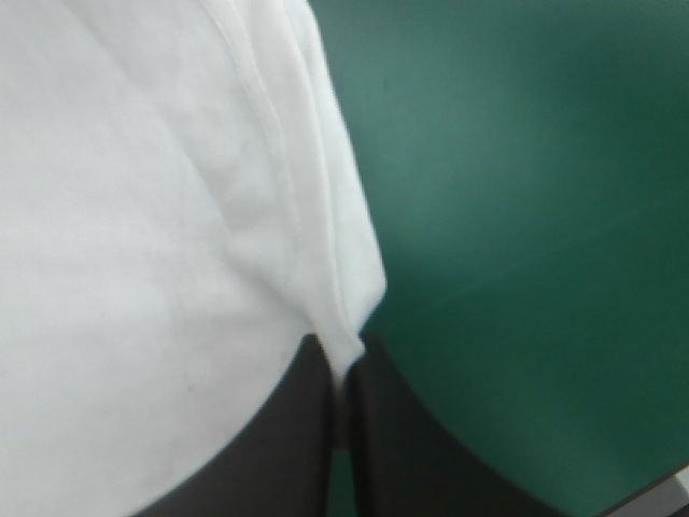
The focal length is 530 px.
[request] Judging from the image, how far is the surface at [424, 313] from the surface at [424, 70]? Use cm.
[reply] about 7.6 cm
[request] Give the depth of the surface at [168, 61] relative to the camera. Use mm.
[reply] about 152 mm
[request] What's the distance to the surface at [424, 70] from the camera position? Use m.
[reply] about 0.162 m
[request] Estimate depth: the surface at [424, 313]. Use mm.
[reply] about 171 mm
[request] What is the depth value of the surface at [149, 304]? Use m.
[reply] about 0.157 m
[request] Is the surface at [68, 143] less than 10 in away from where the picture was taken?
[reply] yes
